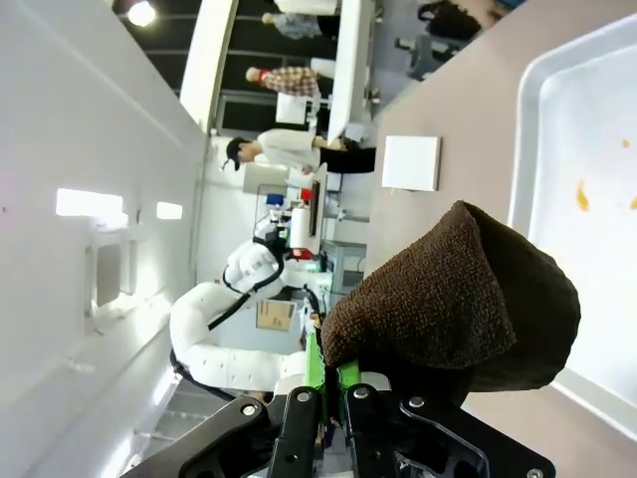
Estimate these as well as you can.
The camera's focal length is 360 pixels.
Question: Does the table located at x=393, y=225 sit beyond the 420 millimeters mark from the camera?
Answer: Yep.

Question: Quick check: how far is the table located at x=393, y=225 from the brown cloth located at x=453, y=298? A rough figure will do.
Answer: 828 millimeters.

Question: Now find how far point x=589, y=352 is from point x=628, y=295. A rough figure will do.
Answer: 70 millimeters.

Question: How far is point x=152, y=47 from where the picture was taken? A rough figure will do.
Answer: 4700 millimeters.

